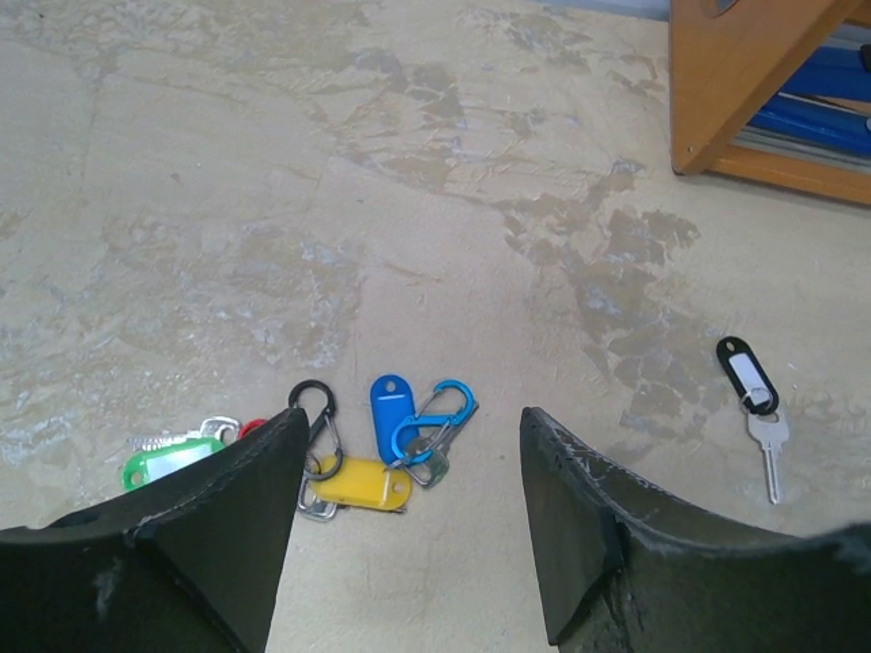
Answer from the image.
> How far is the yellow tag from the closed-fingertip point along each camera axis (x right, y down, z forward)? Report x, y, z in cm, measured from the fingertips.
(-2.7, 5.0, 10.8)
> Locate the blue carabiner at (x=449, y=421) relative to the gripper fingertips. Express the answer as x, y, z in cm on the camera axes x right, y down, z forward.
(1.2, 2.1, 12.1)
